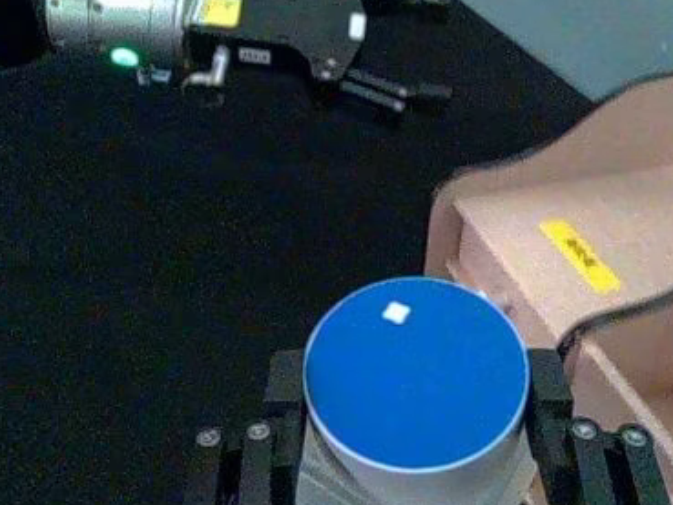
[request] What gripper opening do I need for the blue lid? In millimeters, please. Number only.
[reply] 46
[request] Give me the range from the camera to the blue lid. In millimeters, please. Number only.
[reply] 149
[request] Measure the straight-line distance from the blue lid at column 416, row 365 to the pale wooden tiered organiser at column 664, row 188. In millimeters, please. Number only.
[reply] 269
